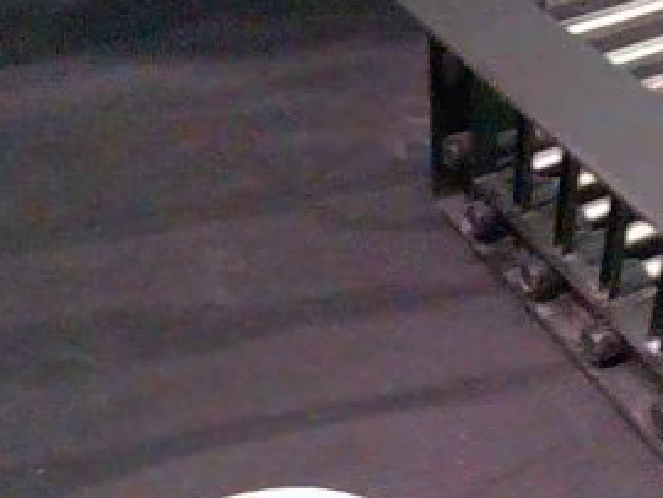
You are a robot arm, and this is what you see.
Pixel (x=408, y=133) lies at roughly 37cm from the camera.
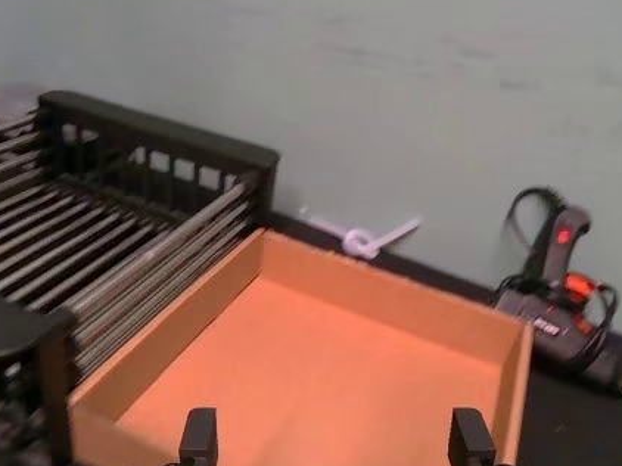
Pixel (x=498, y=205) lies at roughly 45cm from the camera.
